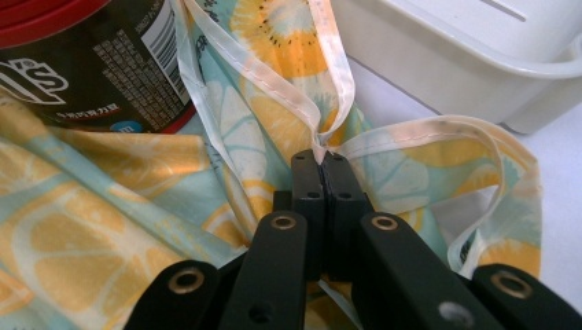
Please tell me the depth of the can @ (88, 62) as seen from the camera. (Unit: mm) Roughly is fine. ~83 mm
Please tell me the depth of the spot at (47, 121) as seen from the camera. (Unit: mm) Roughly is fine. ~96 mm
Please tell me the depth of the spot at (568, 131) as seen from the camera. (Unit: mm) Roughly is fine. ~117 mm
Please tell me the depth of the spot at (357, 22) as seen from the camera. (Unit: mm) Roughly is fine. ~115 mm
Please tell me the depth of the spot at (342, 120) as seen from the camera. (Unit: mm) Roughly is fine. ~100 mm
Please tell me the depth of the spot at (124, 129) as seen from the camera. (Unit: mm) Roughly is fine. ~109 mm
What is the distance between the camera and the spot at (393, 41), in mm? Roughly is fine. ~110 mm
